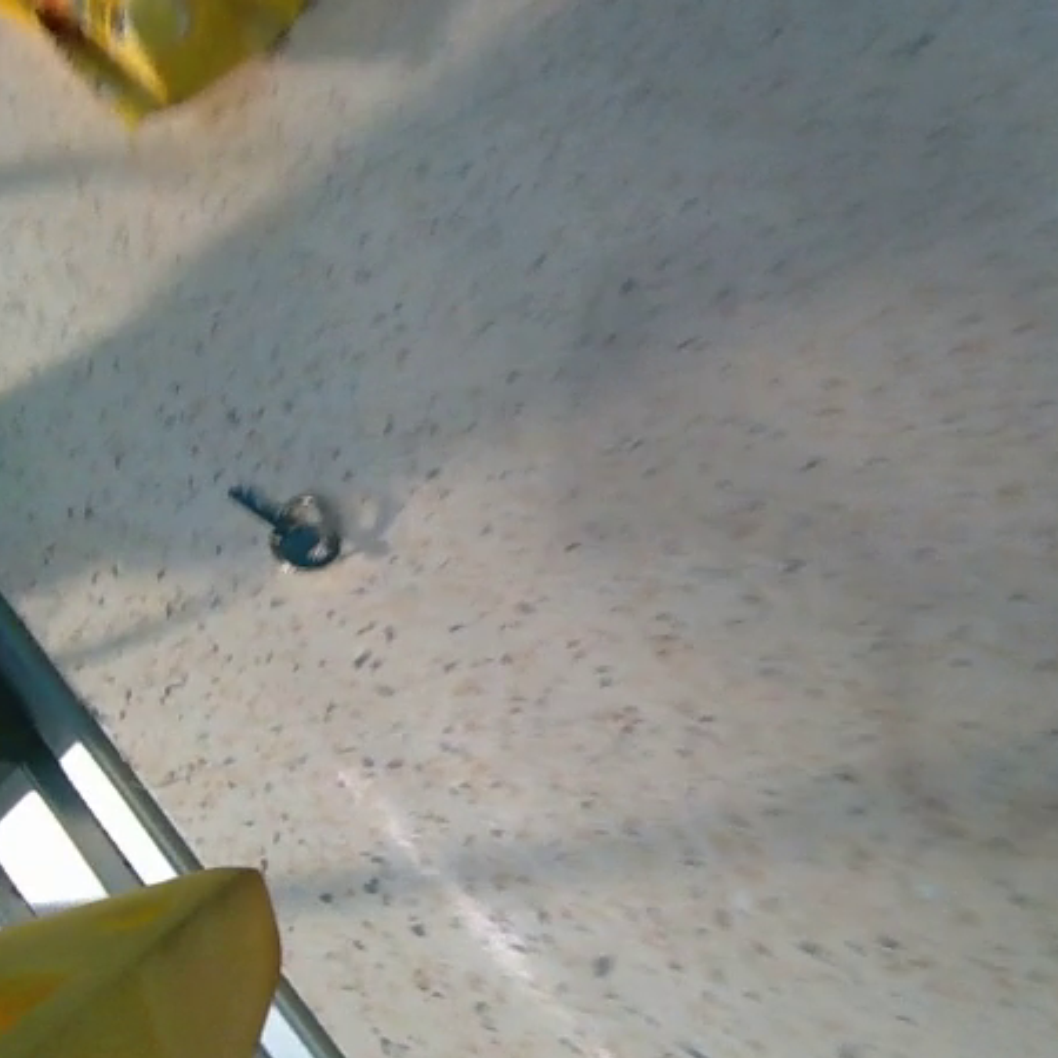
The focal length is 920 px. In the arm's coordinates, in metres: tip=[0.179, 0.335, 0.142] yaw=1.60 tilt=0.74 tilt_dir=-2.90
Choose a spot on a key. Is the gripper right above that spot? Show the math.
Key: at (292, 532)
Spot straight below the gripper: (775, 862)
Offset right in the picture ≈ -0.130 m
Offset up in the picture ≈ 0.088 m
Picture right, in the arm's axes = (cos(yaw), sin(yaw)) = (cos(1.60), sin(1.60)) = (-0.029, 1.000)
Picture up, in the arm's axes = (-sin(yaw), cos(yaw)) = (-1.000, -0.029)
Move = offset right · picture right + offset up · picture up = -0.130 · (-0.029, 1.000) + 0.088 · (-1.000, -0.029) = (-0.084, -0.133) m
New position = tip + move = (0.179, 0.335) + (-0.084, -0.133) = (0.095, 0.202) m
Length of the move = √((-0.084)² + (-0.133)²) = 0.157 m
Lined up (within 0.02 m)? 0.157 ≥ 0.02, so no
